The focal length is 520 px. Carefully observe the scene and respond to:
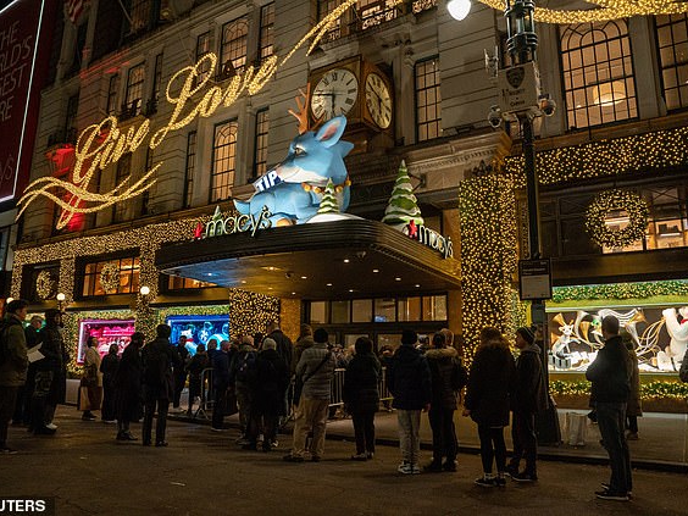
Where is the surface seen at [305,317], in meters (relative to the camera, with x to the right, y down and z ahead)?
(-1.41, 2.19, 19.27)

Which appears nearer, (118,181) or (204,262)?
(204,262)

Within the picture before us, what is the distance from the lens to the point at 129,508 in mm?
5072

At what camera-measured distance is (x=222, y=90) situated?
22495 millimetres

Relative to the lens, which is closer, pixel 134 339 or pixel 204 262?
pixel 134 339

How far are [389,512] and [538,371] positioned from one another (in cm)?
290

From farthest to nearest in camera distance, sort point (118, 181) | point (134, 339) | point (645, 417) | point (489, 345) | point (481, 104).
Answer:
point (118, 181) → point (481, 104) → point (645, 417) → point (134, 339) → point (489, 345)

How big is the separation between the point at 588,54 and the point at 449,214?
5.99 m

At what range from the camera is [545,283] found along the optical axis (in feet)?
29.5

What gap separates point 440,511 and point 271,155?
16726 mm

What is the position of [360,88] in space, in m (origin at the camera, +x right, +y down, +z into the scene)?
(0.51, -5.27, 16.32)

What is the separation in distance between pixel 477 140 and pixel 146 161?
16.1m

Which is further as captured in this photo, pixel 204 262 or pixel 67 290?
pixel 67 290

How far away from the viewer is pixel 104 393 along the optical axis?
12.4 meters

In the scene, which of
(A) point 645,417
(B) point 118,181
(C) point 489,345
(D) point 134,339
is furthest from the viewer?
(B) point 118,181

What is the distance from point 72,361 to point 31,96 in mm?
15189

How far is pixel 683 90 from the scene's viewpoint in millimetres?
13616

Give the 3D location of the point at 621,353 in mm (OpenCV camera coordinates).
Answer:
(3105, 1065, 5897)

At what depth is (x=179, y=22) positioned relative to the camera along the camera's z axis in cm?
2471

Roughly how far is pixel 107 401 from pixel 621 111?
1511cm

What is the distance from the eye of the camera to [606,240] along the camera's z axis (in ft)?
44.3

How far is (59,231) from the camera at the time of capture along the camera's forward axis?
2722cm

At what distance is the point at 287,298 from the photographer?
19283 millimetres
